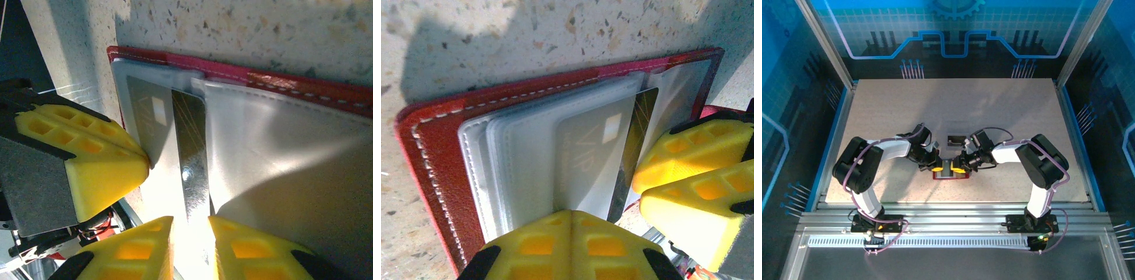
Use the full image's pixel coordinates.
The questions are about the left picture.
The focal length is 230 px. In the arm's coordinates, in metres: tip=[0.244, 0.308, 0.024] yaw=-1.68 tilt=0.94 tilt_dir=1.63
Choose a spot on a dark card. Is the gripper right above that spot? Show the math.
Dark card: pixel (191, 145)
Going straight down, the gripper lands at: (207, 215)
Error right in the image ≈ -0.009 m
Error up in the image ≈ 0.031 m
Image right, in the arm's axes = (cos(yaw), sin(yaw)) = (cos(-1.68), sin(-1.68)) = (-0.109, -0.994)
Image up, in the arm's axes = (-sin(yaw), cos(yaw)) = (0.994, -0.109)
Move = error right × image right + error up × image up = -0.009 × (-0.109, -0.994) + 0.031 × (0.994, -0.109) = (0.032, 0.006) m
Goal = tip + move = (0.244, 0.308) + (0.032, 0.006) = (0.276, 0.314) m
Distance to move = √(0.032² + 0.006²) = 0.033 m
Lined up (within 0.02 m)? 0.033 ≥ 0.02, so no
